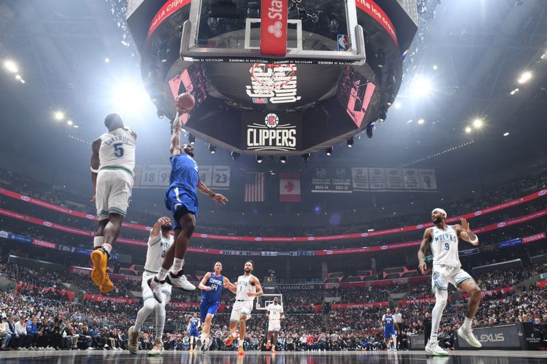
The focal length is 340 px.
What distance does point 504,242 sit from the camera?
30375 millimetres

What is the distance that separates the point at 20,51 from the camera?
2053 cm

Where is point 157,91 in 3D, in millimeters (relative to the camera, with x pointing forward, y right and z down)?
(9039, -3070, -2391)

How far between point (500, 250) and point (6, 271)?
135 feet

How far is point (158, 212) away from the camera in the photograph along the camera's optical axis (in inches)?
1667

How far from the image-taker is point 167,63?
8.40 metres

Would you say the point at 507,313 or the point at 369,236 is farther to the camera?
the point at 369,236

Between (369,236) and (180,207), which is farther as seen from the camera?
(369,236)

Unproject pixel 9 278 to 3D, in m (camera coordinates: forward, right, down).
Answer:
(23.45, -18.11, 6.67)

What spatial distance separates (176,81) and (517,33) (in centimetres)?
1941

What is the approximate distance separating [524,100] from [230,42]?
2563 centimetres

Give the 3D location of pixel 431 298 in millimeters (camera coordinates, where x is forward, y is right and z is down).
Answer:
(29484, 13675, 10042)

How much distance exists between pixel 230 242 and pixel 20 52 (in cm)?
2741

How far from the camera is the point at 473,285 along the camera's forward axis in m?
5.54

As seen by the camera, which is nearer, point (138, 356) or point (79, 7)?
point (138, 356)

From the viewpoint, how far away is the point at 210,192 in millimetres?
5312

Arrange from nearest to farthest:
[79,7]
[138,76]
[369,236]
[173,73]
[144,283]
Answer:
1. [144,283]
2. [173,73]
3. [79,7]
4. [138,76]
5. [369,236]

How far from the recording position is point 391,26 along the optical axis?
817 centimetres

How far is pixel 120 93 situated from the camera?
24.3 metres

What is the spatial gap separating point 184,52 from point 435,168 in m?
35.6

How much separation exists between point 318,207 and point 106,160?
38952 mm

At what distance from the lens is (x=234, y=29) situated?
322 inches

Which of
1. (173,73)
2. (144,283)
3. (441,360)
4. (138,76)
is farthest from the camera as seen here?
(138,76)
